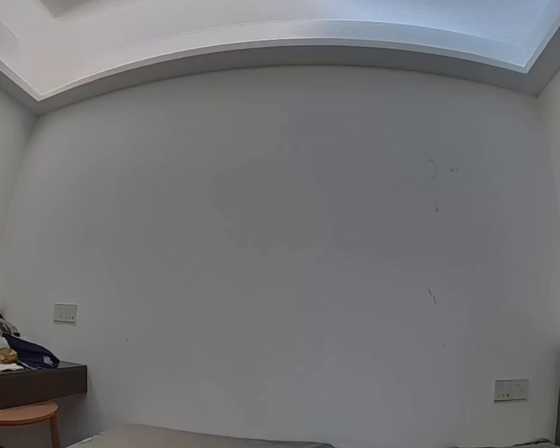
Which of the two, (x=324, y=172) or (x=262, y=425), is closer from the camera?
(x=262, y=425)

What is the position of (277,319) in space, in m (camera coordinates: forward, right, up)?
(1.351, -0.015, -0.389)

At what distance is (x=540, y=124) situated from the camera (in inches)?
57.68

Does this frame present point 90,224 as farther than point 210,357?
Yes

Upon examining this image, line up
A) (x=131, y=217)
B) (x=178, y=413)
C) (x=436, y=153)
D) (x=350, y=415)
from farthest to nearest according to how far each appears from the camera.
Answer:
(x=131, y=217) > (x=436, y=153) > (x=178, y=413) > (x=350, y=415)

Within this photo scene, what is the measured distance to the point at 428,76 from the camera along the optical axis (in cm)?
164.5

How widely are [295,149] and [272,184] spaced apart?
8.16 inches

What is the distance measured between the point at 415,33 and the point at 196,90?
1.224 m

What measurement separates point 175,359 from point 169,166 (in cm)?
93.4

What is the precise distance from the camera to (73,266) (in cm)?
163.2

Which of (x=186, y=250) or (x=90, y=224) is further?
(x=90, y=224)

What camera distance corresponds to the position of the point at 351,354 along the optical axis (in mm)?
1251

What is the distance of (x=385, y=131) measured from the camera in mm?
1559

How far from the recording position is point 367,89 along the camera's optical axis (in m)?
1.657

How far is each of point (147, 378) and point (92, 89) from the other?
70.01 inches

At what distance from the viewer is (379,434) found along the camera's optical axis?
1.120m

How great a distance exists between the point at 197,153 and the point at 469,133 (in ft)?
4.408

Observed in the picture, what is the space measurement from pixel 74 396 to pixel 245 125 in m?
1.610

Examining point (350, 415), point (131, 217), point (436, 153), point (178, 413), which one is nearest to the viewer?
point (350, 415)

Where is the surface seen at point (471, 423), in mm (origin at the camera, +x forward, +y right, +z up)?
(1058, 785, -799)

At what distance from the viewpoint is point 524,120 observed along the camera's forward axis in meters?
1.486

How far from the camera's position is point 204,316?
141.2 centimetres

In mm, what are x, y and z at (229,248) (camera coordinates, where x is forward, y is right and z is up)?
(1491, -222, -100)
